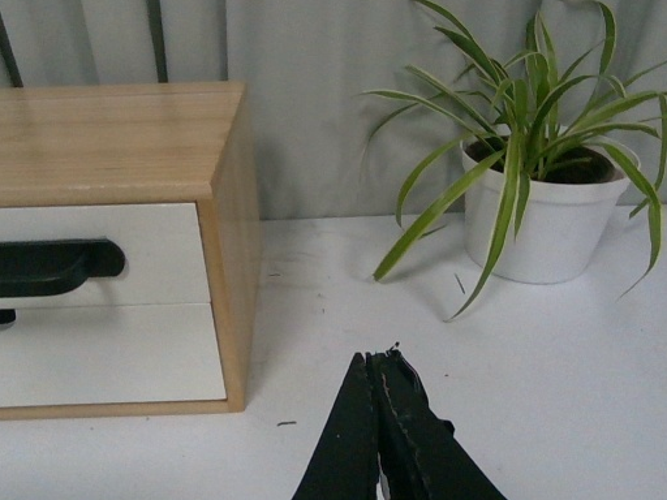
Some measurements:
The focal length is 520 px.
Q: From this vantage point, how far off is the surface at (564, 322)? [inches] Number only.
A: 20.8
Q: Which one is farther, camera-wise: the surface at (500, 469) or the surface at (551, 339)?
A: surface at (551, 339)
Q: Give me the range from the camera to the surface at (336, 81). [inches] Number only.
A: 23.4
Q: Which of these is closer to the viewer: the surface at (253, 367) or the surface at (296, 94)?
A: surface at (253, 367)
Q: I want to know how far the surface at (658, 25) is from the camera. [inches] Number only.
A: 22.2
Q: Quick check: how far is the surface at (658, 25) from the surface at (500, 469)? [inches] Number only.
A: 19.3
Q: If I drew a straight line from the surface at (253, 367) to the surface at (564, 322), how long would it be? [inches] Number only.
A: 12.2
